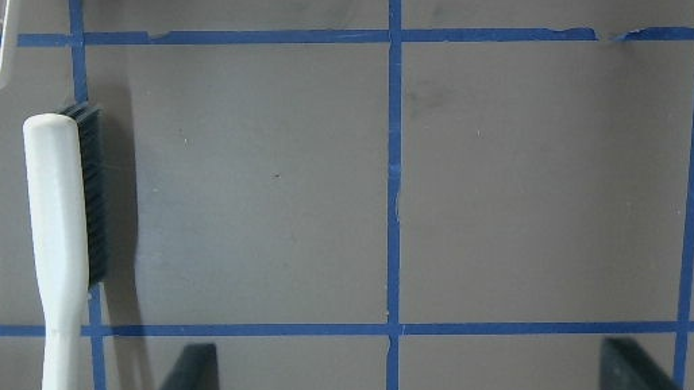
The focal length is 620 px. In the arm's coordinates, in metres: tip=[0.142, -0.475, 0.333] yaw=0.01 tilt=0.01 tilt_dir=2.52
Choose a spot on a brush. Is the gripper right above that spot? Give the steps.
Brush: at (61, 141)
Where the gripper would land: (380, 165)
Gap right in the image: about -0.223 m
Gap up in the image: about 0.030 m
Image right, in the arm's axes = (cos(yaw), sin(yaw)) = (cos(0.01), sin(0.01)) = (1.000, 0.010)
Image up, in the arm's axes = (-sin(yaw), cos(yaw)) = (-0.010, 1.000)
Move = gap right * image right + gap up * image up = -0.223 * (1.000, 0.010) + 0.030 * (-0.010, 1.000) = (-0.223, 0.028) m
New position = tip + move = (0.142, -0.475) + (-0.223, 0.028) = (-0.081, -0.447) m
Length of the move = sqrt((-0.223)^2 + 0.028^2) = 0.225 m
Lined up (within 0.02 m)? 0.225 >= 0.02, so no
